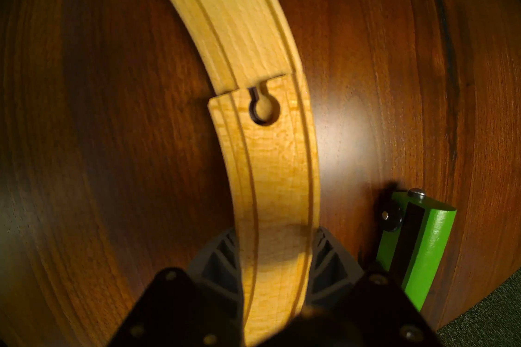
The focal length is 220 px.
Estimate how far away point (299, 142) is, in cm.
10.1
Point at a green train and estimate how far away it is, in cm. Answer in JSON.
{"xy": [430, 249], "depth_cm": 10.8}
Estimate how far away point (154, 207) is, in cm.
10.9
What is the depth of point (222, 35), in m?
0.089
